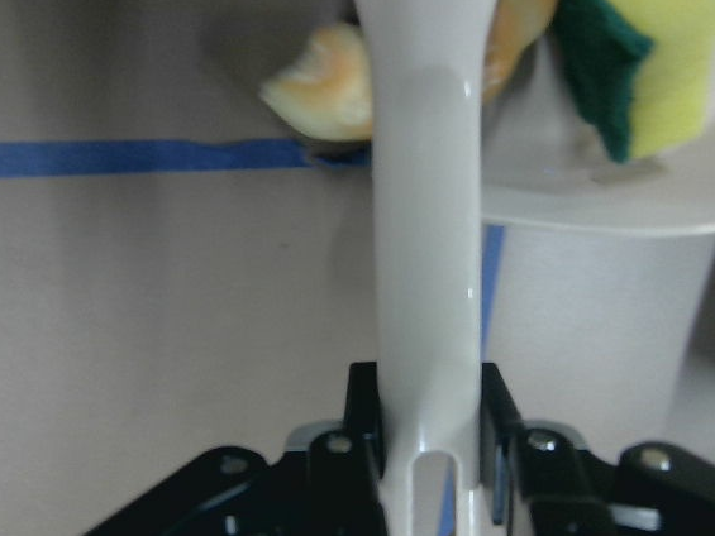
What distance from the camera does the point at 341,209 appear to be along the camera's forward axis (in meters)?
0.21

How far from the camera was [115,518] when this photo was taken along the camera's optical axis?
0.314ft

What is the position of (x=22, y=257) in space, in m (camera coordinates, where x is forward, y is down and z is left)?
(0.177, -0.003, 0.098)

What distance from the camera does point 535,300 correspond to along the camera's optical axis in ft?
0.87

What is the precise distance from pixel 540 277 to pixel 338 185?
10.9 cm

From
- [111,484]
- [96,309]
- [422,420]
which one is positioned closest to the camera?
[422,420]

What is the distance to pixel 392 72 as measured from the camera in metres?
0.12

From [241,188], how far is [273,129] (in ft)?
0.07

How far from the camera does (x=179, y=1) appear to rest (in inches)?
6.55

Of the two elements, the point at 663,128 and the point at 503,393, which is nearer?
the point at 503,393

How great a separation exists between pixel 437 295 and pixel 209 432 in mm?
132

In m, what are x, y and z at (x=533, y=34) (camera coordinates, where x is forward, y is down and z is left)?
(0.179, -0.072, -0.054)

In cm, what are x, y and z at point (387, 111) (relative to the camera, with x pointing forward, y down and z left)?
(12.4, -3.3, -0.6)

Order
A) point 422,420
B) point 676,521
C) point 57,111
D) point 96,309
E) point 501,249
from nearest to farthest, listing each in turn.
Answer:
1. point 676,521
2. point 422,420
3. point 57,111
4. point 96,309
5. point 501,249

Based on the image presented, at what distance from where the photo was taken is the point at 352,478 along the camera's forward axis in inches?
3.97

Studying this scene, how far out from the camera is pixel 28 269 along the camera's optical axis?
0.586 ft

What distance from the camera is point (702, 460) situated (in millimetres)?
105

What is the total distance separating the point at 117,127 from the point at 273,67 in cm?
4.9

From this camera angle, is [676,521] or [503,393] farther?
[503,393]

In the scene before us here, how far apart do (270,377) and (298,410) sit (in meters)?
0.02

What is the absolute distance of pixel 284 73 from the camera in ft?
0.59

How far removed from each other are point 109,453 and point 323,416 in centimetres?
7.9

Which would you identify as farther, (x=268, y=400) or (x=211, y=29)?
(x=268, y=400)
